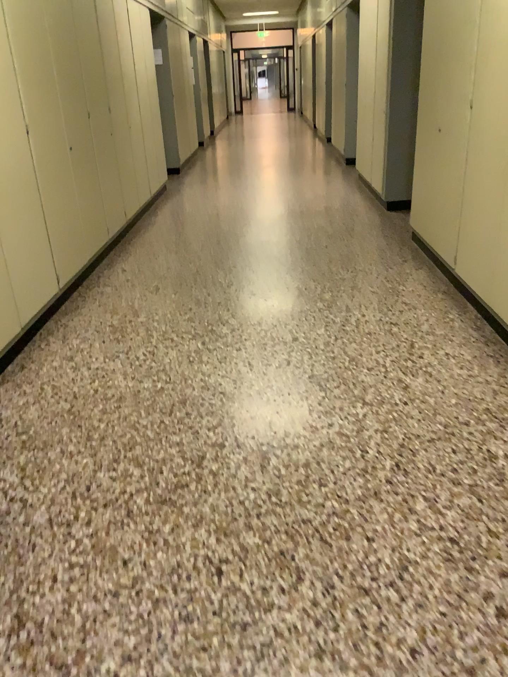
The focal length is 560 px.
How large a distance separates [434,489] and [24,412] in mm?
1809

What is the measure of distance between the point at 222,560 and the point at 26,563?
0.62 metres

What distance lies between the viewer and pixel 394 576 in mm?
1653

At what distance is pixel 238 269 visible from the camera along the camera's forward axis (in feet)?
14.1

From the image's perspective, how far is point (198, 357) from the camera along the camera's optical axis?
3.00m

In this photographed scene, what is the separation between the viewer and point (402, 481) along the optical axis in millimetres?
2029

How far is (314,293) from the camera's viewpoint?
3.77 metres

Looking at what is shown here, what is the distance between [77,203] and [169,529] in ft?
9.45

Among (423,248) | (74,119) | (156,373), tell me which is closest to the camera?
(156,373)

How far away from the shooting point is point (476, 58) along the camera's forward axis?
119 inches

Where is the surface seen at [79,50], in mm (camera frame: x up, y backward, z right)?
(2159, -4332, -1333)

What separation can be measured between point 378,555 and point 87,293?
2896 mm

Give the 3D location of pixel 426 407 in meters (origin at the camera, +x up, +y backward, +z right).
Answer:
(-0.33, -2.46, 0.75)

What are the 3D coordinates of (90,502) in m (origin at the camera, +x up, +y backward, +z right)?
(-0.61, -2.02, -0.58)

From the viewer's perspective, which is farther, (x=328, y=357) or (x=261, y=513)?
(x=328, y=357)

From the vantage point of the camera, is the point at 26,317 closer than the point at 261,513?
No

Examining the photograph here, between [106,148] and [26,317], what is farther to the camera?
[106,148]

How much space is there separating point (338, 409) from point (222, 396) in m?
0.54

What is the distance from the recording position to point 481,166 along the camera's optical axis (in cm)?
307

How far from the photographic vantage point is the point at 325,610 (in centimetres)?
156

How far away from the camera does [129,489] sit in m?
2.07

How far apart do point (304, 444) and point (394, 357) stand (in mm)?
865

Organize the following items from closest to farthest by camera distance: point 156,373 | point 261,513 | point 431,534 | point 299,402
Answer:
1. point 431,534
2. point 261,513
3. point 299,402
4. point 156,373
